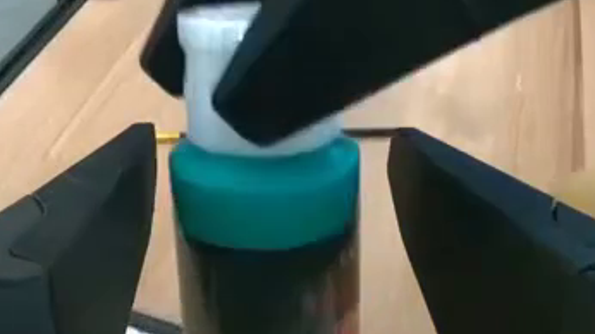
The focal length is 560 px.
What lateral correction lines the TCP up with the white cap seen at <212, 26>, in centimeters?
It comes to 1.3 cm to the left.

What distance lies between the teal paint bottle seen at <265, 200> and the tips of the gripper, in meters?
0.022 m in a straight line.

